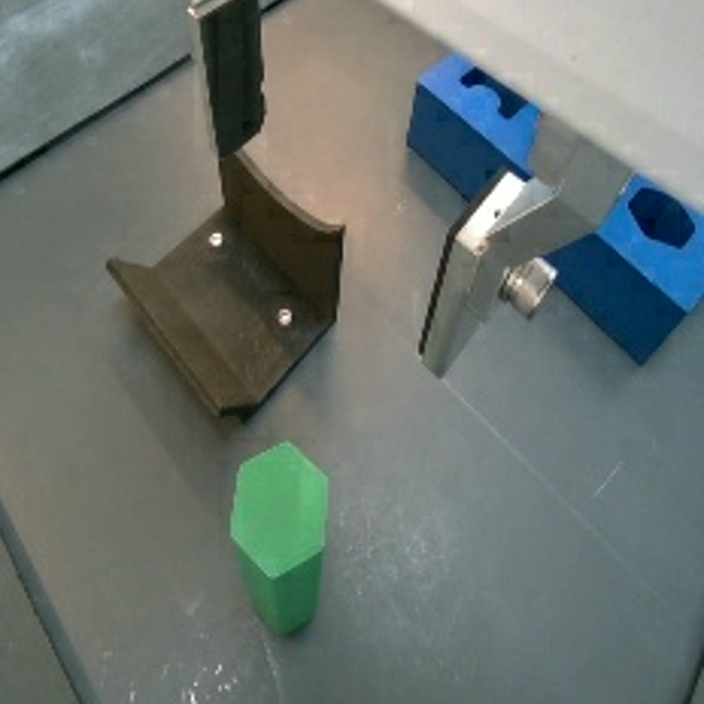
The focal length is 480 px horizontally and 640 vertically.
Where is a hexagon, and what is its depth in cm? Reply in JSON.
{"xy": [280, 499], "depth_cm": 18.6}
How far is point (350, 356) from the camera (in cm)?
33.2
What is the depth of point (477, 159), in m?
0.371
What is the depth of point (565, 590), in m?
0.267
